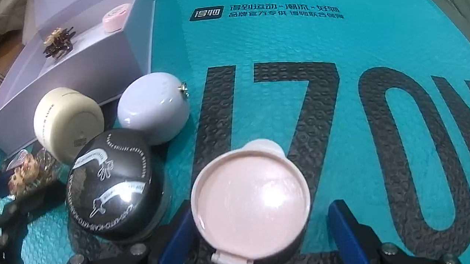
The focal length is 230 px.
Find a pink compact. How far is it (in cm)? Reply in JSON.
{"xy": [249, 197], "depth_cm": 11.2}
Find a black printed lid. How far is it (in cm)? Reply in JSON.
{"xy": [113, 183], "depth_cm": 10.4}
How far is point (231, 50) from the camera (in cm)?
20.3
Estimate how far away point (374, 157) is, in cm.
14.4
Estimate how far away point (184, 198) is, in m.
0.132
